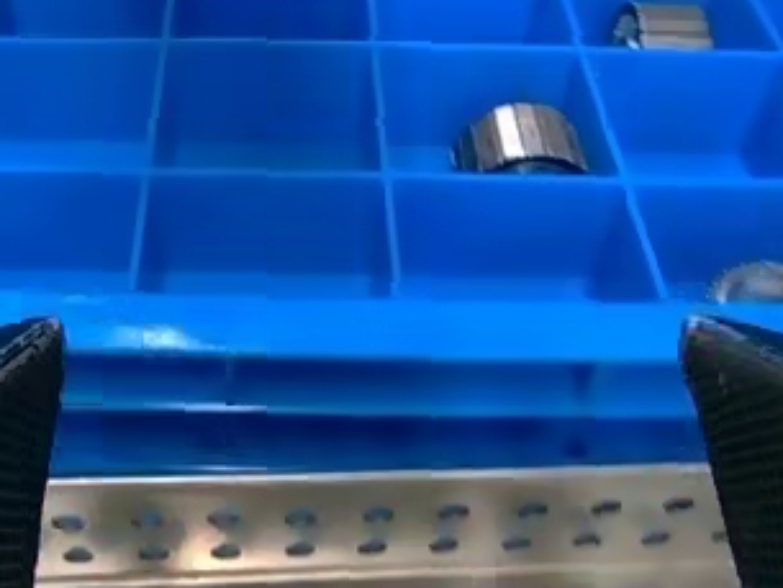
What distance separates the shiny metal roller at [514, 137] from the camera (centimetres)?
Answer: 24.8 cm.
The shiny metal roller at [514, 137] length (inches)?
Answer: About 1.2 in, I think.
